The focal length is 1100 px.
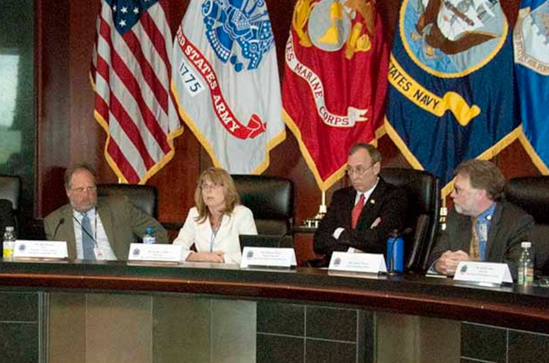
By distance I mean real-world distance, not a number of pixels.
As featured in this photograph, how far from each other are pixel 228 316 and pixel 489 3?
2.64m

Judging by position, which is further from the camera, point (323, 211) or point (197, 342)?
point (323, 211)

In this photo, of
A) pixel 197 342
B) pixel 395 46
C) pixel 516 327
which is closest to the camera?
pixel 516 327

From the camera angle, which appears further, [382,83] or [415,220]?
[382,83]

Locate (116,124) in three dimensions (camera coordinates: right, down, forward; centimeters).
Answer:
(-102, -37, 703)

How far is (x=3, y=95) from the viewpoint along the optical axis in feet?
23.7

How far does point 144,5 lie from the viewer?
7097 mm

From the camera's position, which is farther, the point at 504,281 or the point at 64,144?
the point at 64,144

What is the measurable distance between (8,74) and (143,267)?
294 cm

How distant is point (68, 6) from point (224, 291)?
3.59 meters

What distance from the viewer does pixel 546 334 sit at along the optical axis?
376 centimetres

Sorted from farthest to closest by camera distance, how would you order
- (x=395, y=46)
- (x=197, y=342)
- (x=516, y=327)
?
1. (x=395, y=46)
2. (x=197, y=342)
3. (x=516, y=327)

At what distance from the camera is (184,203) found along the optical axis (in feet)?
24.3

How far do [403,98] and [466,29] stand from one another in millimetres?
526

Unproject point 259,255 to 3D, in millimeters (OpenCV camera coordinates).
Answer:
(-66, 321, 4769)

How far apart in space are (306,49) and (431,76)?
0.80 metres

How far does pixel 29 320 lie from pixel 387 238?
5.42 feet

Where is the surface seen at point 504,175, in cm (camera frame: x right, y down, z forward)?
(137, -4, 663)

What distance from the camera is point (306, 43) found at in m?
6.67

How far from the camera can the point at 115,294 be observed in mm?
4852

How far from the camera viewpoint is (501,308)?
12.7ft

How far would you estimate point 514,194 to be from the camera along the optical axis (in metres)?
4.85

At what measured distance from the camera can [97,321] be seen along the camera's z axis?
487cm
